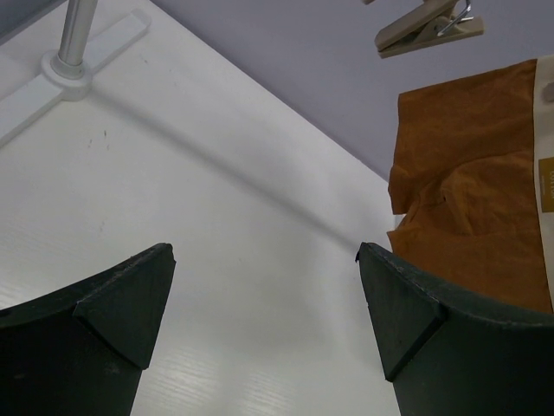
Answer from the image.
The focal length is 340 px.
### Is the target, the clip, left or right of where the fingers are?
Right

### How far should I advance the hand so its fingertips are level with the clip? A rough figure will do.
12 centimeters

